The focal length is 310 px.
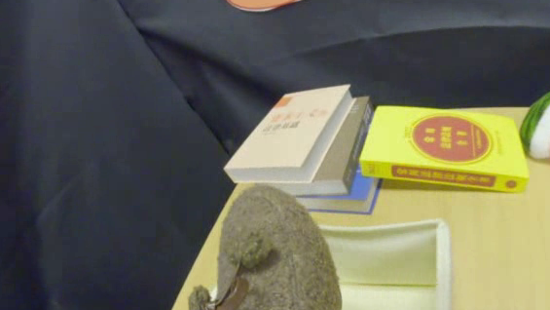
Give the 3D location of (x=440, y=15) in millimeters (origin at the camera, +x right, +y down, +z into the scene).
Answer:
(352, -406, 597)

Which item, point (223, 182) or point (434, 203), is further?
point (223, 182)

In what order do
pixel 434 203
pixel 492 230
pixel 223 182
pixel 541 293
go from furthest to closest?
pixel 223 182 → pixel 434 203 → pixel 492 230 → pixel 541 293

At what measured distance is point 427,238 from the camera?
238 mm

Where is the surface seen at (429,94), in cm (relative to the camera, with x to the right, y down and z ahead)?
(38.5, -19.9, 73.4)

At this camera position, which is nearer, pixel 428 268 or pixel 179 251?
pixel 428 268

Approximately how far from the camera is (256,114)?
100.2 cm

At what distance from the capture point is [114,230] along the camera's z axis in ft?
2.79

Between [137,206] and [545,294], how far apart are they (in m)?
1.01

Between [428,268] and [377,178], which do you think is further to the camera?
[377,178]

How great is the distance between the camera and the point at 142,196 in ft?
3.03

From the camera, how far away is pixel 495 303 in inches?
10.17

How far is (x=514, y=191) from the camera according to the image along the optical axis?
1.252ft

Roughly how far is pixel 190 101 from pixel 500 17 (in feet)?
3.12

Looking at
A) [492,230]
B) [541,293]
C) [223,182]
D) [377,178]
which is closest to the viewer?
[541,293]

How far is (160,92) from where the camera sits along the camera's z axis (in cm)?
96.4

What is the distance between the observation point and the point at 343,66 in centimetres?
79.2

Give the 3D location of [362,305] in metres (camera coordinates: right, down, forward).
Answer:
(0.101, 0.205, 0.325)

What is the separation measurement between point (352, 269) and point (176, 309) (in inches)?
13.09

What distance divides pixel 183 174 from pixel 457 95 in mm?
861

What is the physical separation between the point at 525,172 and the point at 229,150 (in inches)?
37.12

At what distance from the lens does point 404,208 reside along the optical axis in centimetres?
45.0

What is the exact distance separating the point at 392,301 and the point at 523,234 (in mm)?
220
